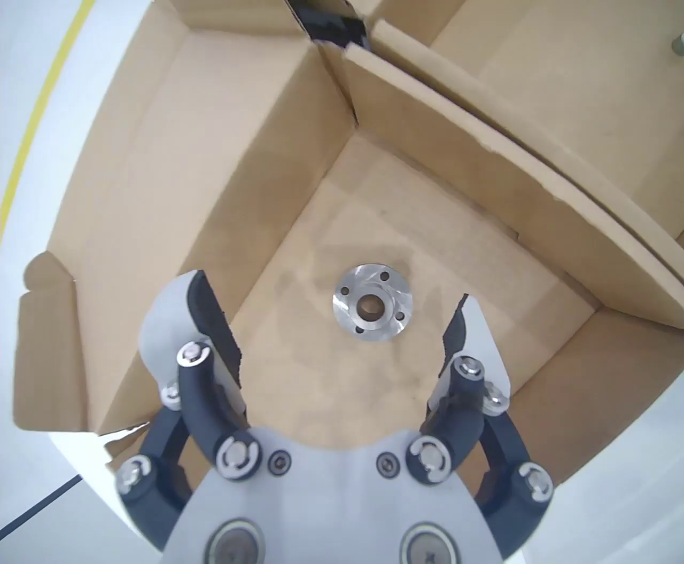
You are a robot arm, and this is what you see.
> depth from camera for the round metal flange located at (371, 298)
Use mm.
174 mm
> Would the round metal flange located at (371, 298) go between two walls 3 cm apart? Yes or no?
No
